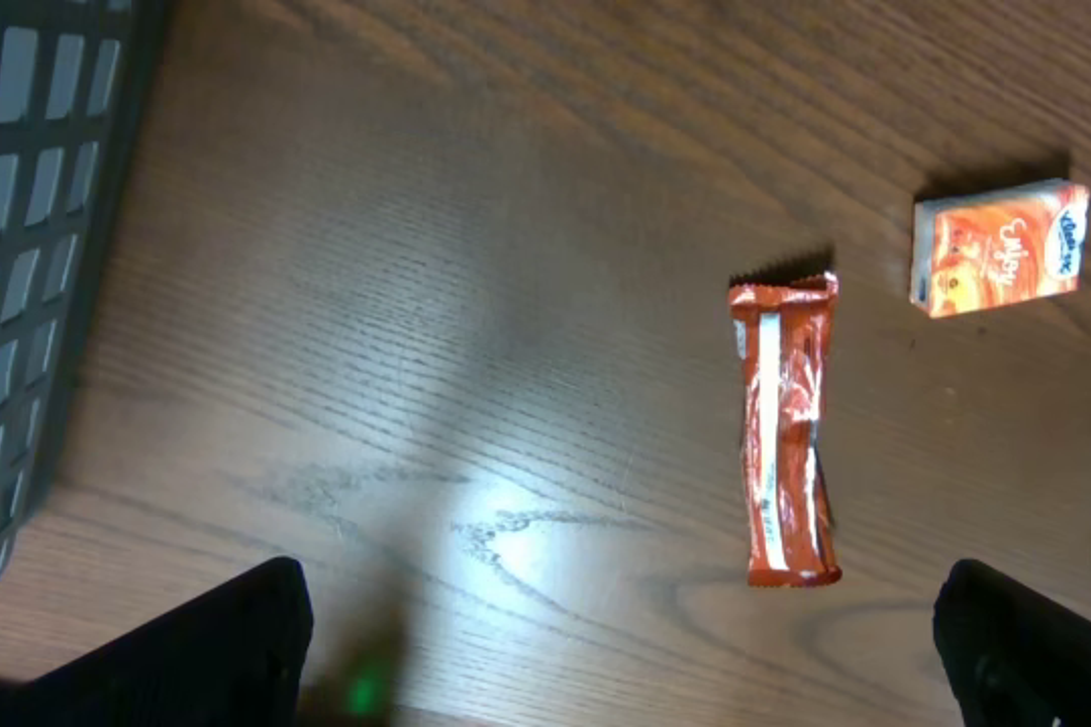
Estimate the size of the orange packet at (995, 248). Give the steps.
True span ≈ 7.5 cm
Endpoints: (914, 262), (1083, 233)
Span in pixels = √((1083 − 914)² + (262 − 233)²) = 171 px
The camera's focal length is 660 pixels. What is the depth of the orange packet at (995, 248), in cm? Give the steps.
Distance = focal length × true span / span in pixels = 660 × 7.5 / 171 = 28.9 cm
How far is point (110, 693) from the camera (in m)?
0.062
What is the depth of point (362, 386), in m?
0.323
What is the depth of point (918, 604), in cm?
40.8
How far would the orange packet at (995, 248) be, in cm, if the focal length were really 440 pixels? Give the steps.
Distance = focal length × true span / span in pixels = 440 × 7.5 / 171 = 19.3 cm
